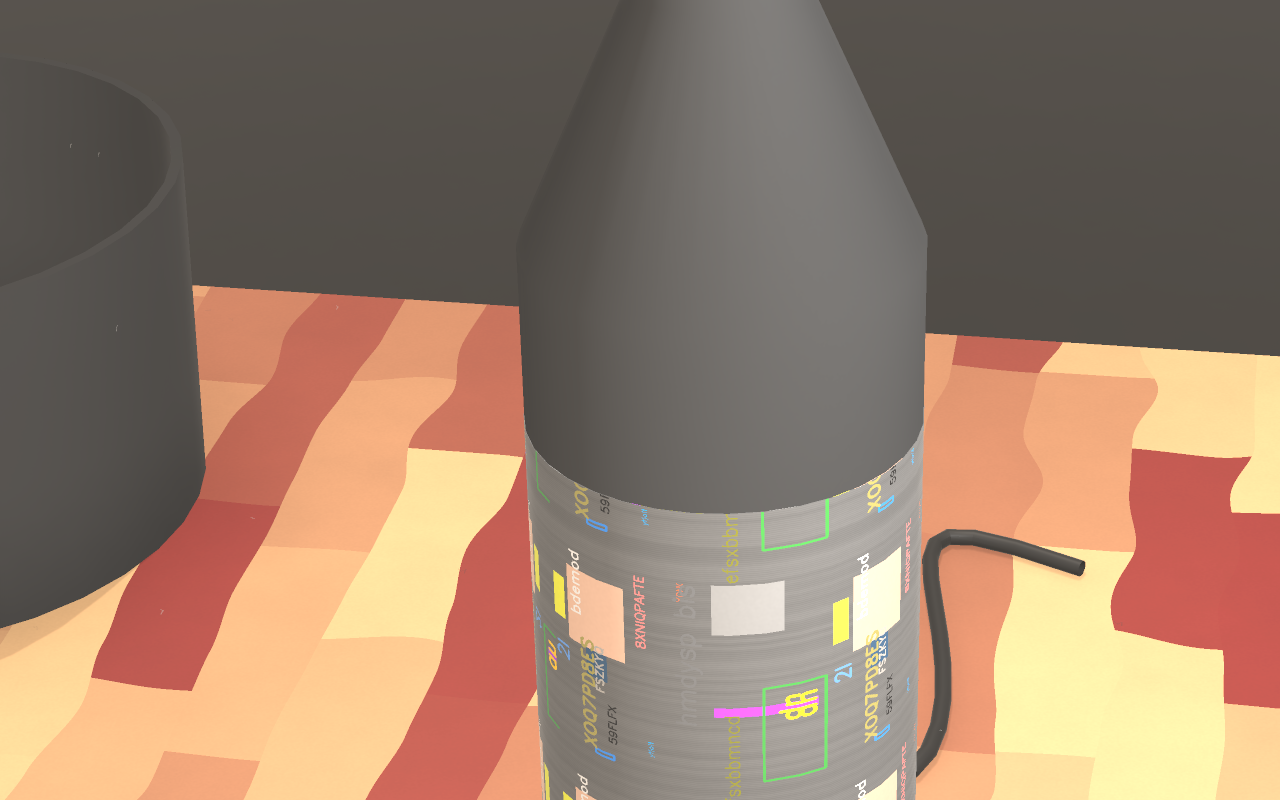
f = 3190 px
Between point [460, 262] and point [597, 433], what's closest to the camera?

Point [597, 433]

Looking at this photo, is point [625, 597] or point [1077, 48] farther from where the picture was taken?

Point [1077, 48]

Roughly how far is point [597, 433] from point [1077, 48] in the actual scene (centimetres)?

234.8 centimetres

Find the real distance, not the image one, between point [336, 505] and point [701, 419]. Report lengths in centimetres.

32.1 centimetres

